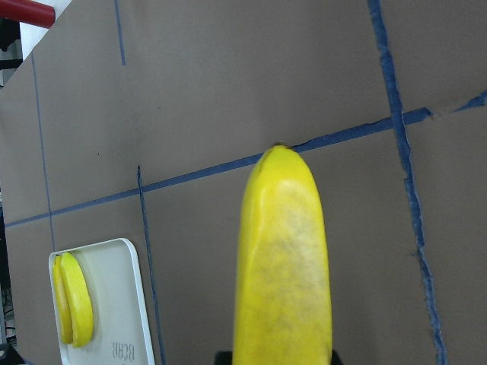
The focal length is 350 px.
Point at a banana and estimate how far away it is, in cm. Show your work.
Position in the image: (283, 299)
Opposite edges: (238, 255), (327, 255)
Size in the image = 327 − 238 = 89 px
Physical size ≈ 3.5 cm
Distance from the camera = focal length × physical size / size in the image = 350 × 3.5 / 89 = 13.8 cm
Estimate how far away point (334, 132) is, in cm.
33.1
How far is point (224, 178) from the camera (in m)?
0.432
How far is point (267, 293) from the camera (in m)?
0.131
